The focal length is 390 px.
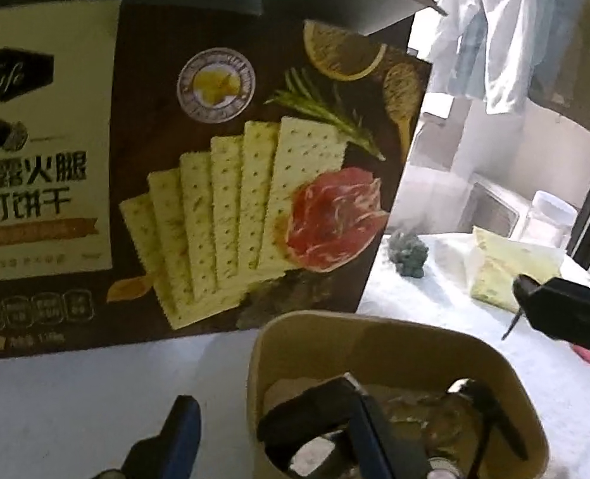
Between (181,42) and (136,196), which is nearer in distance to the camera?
(181,42)

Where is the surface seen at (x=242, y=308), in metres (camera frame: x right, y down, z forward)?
(-0.037, 0.048, 0.266)

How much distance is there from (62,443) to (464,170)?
246.4cm

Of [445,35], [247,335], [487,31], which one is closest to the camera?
[247,335]

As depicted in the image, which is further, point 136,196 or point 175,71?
point 136,196

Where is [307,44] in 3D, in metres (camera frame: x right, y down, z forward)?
(0.008, -0.106, 0.191)

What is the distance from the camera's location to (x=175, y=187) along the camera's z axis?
0.20 metres

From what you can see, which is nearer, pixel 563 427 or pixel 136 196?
pixel 136 196

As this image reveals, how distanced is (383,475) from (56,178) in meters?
0.19

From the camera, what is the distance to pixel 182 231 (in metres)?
0.22

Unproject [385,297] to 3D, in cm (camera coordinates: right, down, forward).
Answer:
(8.6, 5.2, 35.7)

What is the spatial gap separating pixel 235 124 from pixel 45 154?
99 millimetres

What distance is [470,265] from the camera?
1.332ft

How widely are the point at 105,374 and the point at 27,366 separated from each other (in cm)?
5.6

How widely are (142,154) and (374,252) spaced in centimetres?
18.5

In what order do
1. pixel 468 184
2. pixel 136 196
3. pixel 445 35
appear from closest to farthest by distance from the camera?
pixel 136 196
pixel 445 35
pixel 468 184

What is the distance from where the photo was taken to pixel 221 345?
0.851 ft

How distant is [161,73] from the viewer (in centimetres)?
16.8

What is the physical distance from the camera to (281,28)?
0.592 ft

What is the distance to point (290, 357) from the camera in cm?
22.6

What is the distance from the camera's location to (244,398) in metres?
0.22

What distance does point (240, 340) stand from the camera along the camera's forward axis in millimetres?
268

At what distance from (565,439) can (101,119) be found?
382 mm
